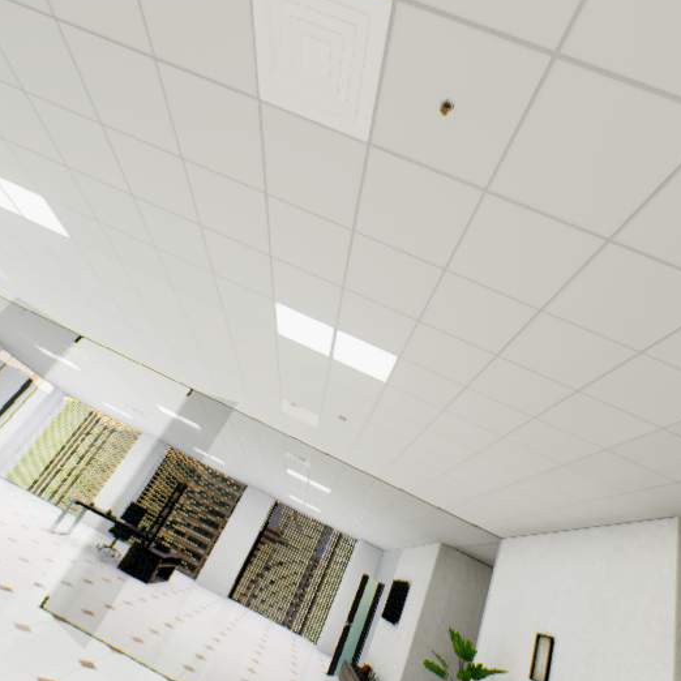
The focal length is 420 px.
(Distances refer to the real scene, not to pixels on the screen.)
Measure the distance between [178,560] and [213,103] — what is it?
37.8 feet

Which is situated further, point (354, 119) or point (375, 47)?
point (354, 119)

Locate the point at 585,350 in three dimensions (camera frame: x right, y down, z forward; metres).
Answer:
(1.25, 0.05, 2.09)

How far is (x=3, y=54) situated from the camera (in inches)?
86.1

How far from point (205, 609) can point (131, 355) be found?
6.45m

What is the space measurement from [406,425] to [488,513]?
211 cm

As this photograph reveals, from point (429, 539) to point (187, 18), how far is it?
8.58 metres

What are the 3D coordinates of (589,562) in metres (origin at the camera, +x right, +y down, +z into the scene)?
(2.31, 2.07, 3.82)

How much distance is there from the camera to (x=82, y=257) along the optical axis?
396 cm

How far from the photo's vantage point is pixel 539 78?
1244 mm

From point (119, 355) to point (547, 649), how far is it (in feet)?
21.6

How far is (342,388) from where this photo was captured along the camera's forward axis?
151 inches

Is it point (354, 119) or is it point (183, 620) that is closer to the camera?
point (354, 119)

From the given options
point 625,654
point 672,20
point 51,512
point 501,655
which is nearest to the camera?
point 672,20

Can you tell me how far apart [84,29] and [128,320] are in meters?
3.55

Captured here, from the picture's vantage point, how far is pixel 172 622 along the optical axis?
23.0ft

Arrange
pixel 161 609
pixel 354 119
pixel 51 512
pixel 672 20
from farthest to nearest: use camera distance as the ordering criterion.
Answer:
pixel 51 512 > pixel 161 609 > pixel 354 119 > pixel 672 20

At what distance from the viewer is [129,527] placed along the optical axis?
30.7ft

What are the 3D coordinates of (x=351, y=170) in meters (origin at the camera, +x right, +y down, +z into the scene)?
(0.05, -0.74, 1.82)

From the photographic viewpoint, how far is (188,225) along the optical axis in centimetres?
274

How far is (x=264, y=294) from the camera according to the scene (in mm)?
3046

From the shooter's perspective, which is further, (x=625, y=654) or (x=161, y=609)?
(x=161, y=609)

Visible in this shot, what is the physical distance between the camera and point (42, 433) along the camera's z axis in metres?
14.3
